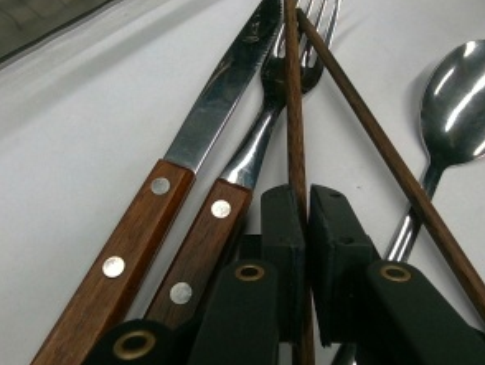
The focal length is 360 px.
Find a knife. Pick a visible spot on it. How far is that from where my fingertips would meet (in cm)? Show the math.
Where the fingertips would meet: pixel (301, 213), depth ~ 11.2 cm
Knife: pixel (94, 311), depth ~ 9.4 cm
Forward = object depth - fingertip depth = 9.4 - 11.2 = -1.8 cm
Right of the fingertips ~ -5.6 cm
Down from the fingertips ~ 2.5 cm
Total distance = sqrt(forward**2 + right**2 + down**2) = sqrt((-1.8)**2 + (-5.6)**2 + 2.5**2) = 6.4 cm
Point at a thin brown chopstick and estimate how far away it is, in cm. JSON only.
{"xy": [479, 294], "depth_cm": 9.6}
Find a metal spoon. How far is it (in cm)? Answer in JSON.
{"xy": [479, 86], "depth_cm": 12.8}
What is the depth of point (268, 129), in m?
0.130
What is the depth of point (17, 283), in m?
0.105
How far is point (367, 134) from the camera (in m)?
0.135
